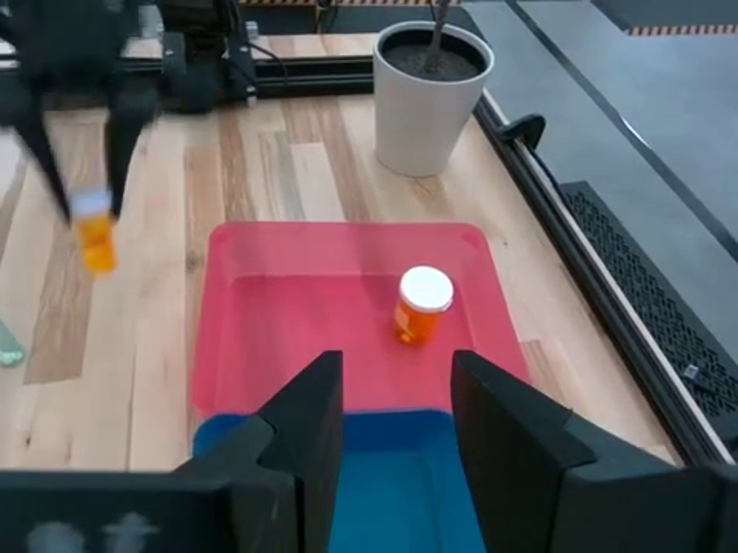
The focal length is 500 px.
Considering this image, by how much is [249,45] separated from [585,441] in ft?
2.871

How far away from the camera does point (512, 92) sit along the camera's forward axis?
2.714m

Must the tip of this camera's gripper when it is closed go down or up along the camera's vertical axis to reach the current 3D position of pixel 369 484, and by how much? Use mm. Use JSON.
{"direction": "down", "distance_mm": 143}

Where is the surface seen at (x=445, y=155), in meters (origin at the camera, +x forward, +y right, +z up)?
(0.667, 0.100, 0.159)

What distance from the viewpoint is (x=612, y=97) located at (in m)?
2.790

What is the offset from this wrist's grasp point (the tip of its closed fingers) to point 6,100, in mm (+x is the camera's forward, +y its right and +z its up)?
(169, -216, 123)

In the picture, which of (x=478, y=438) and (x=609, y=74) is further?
(x=609, y=74)

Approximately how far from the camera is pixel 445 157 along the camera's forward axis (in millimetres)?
671

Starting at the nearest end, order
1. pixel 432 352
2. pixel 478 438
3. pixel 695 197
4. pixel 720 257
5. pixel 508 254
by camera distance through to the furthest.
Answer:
pixel 478 438
pixel 432 352
pixel 508 254
pixel 720 257
pixel 695 197

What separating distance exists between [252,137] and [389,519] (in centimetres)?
54.2

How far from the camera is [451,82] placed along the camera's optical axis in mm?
611

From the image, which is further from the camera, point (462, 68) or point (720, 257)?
point (720, 257)

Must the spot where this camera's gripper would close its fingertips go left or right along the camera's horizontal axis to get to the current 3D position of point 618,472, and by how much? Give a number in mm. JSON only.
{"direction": "right", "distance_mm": 23}

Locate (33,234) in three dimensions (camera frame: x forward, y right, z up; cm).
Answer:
(54.0, -38.0, 4.8)

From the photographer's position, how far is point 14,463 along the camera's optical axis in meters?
0.359

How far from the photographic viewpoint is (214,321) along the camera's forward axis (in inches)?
17.38

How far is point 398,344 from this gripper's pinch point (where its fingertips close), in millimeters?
370

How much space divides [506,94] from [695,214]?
1088 mm

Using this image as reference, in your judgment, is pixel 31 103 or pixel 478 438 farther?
pixel 31 103

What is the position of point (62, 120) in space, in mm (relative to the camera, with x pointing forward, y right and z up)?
(699, -445, 226)

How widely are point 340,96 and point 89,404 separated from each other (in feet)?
1.982

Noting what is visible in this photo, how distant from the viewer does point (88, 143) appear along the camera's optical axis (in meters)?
0.667

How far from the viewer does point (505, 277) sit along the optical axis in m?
0.570

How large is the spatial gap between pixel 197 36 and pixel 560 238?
567mm

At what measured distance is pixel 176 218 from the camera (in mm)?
583

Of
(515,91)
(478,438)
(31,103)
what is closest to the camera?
(478,438)

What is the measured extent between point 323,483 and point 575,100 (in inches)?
119.38
